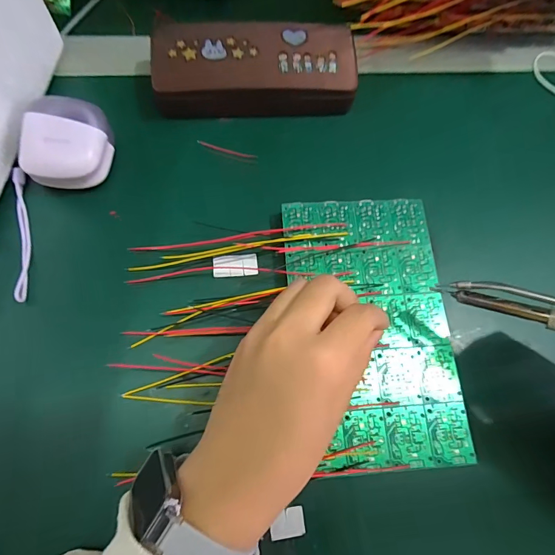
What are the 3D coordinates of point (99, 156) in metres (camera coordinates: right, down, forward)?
(-0.122, -0.083, 0.257)

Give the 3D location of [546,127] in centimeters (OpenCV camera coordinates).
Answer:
(23.9, -13.3, 33.4)

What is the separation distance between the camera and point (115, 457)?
0.726 ft

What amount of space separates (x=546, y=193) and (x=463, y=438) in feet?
0.79

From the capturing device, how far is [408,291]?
0.25 metres

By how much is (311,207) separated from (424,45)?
0.646 ft

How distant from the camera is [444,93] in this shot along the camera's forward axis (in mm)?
330

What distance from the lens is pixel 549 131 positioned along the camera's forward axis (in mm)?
332

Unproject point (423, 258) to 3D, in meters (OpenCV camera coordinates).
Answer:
(0.101, -0.013, 0.260)

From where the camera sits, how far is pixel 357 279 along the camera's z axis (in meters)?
0.25

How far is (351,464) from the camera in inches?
8.56

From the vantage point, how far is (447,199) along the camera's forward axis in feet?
1.16

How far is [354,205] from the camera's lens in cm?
27.0

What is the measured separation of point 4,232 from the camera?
0.26m

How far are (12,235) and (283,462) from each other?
231mm

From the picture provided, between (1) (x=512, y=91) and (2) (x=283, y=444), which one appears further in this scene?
(1) (x=512, y=91)

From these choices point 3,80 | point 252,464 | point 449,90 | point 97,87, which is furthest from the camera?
point 449,90

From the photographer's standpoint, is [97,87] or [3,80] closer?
[3,80]

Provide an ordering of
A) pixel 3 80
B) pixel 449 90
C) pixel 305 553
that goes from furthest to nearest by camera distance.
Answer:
pixel 449 90 > pixel 3 80 > pixel 305 553

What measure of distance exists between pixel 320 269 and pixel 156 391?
13.1cm

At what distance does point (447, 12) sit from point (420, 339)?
27.3 cm

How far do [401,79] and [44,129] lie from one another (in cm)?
28.5

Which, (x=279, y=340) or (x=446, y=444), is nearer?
(x=279, y=340)
